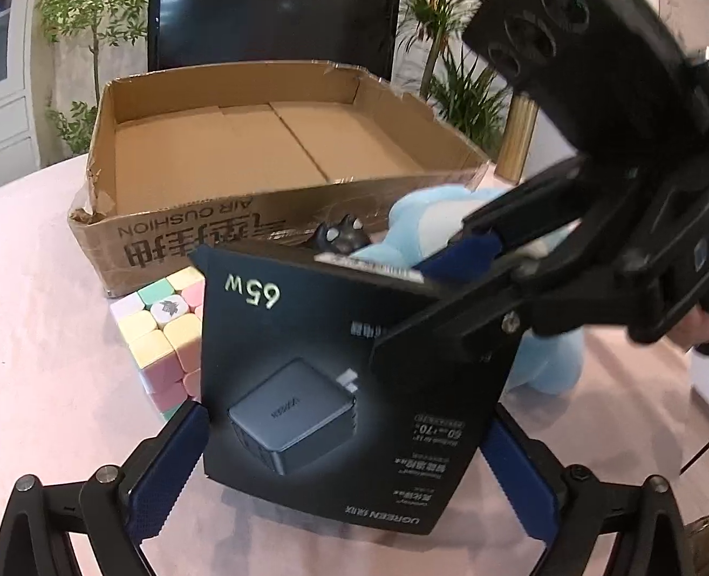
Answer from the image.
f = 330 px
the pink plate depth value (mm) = Pink plate not found.
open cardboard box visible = Y.
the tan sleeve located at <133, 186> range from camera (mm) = No tan sleeve in view.
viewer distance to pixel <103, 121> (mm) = 242
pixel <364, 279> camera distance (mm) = 92
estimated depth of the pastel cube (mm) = 127
